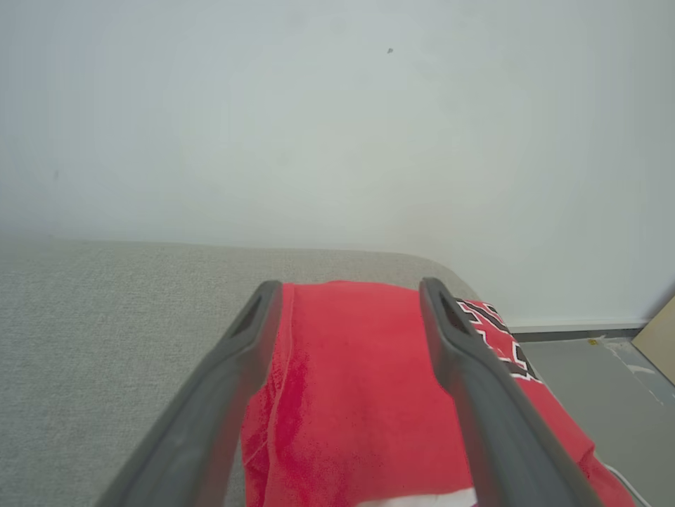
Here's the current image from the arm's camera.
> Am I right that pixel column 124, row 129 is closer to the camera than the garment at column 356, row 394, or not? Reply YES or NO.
NO
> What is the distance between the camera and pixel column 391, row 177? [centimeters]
~51.3cm
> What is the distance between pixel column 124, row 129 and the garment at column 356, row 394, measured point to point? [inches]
~16.5in
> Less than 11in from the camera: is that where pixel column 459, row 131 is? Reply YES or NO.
NO
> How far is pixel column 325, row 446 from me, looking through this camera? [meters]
~0.154m
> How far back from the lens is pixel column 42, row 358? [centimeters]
~21.3cm
